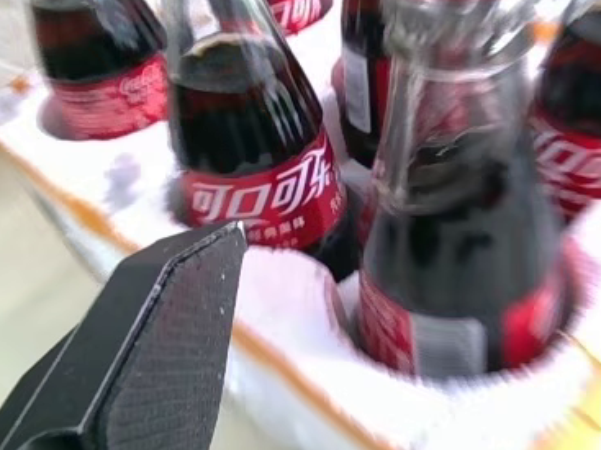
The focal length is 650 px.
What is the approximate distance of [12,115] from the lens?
26.3 centimetres

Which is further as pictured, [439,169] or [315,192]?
[315,192]

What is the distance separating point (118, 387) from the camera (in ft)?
0.211

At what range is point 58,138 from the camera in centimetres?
25.0

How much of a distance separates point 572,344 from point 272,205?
0.305ft

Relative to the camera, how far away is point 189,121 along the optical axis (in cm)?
18.5

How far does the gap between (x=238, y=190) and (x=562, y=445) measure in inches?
4.31

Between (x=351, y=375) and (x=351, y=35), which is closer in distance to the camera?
(x=351, y=375)

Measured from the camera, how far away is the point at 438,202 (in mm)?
134

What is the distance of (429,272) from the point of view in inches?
5.51

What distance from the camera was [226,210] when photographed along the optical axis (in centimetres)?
19.5

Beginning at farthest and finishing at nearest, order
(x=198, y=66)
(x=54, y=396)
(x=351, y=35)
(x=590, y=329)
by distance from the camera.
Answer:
(x=351, y=35) > (x=198, y=66) > (x=590, y=329) > (x=54, y=396)

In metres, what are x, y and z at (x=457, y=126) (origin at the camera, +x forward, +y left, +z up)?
(0.127, -0.032, 0.020)

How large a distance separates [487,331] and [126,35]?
0.554ft

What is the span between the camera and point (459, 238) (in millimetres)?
135

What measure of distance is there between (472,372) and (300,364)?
0.041 metres

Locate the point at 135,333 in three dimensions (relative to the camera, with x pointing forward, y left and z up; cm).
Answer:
(7.0, 1.7, -1.1)

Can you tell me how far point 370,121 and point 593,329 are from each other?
4.73 inches

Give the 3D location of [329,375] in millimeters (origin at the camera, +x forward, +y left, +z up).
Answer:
(152, -7, -35)

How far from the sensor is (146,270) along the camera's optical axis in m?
0.080

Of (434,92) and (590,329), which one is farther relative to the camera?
(590,329)

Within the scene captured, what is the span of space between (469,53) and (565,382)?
0.075 metres

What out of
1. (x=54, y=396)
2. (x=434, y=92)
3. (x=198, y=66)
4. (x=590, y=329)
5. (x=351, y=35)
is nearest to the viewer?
(x=54, y=396)
